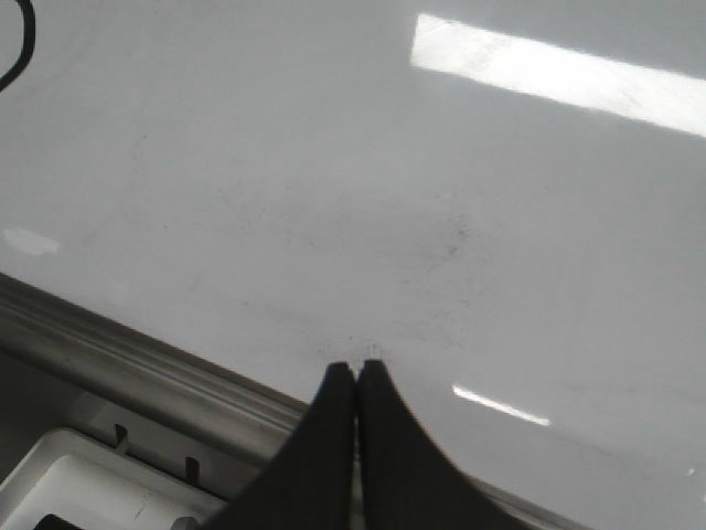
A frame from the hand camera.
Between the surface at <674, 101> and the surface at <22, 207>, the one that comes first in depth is the surface at <674, 101>.
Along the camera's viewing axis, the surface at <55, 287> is 17.1 cm out.
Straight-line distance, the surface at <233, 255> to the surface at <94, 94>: 7.2 cm.
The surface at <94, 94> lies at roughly 17.7 cm from the camera.
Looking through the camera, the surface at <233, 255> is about 16.6 cm away.
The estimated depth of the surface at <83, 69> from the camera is 17.9 cm.
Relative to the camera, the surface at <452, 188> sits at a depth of 16.0 cm.
